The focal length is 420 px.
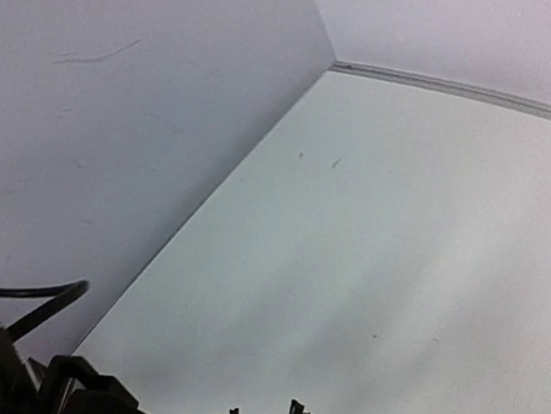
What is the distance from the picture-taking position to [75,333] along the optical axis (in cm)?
57.7

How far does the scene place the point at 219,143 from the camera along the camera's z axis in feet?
2.215

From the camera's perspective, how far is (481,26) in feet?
1.686

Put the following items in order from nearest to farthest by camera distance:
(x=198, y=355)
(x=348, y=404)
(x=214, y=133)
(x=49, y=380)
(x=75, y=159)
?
(x=49, y=380), (x=348, y=404), (x=198, y=355), (x=75, y=159), (x=214, y=133)

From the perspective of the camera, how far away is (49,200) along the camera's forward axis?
50.3 centimetres

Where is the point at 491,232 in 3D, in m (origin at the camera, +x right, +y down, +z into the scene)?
(0.241, 0.027, 0.431)

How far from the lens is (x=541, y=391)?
0.309m

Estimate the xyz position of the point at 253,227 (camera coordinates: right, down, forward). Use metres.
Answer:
(-0.029, 0.027, 0.573)

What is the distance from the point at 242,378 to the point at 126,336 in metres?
0.196

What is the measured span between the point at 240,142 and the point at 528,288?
1.640 feet

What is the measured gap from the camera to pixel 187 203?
0.660 metres

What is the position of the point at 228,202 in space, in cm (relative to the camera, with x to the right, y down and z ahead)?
(-7.0, -0.6, 62.5)

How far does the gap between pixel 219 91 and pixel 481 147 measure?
1.293ft

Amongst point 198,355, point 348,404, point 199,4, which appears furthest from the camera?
point 199,4

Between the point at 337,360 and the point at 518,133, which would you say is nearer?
the point at 337,360

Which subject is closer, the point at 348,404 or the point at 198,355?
the point at 348,404

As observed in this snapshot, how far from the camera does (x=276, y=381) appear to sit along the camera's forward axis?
42.2 centimetres

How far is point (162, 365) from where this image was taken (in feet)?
1.599

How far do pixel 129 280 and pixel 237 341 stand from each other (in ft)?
0.776

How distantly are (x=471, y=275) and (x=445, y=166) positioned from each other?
16.0 cm

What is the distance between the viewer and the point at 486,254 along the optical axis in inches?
16.43

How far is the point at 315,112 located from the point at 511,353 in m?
0.473

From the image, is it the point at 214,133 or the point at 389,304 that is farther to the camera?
the point at 214,133
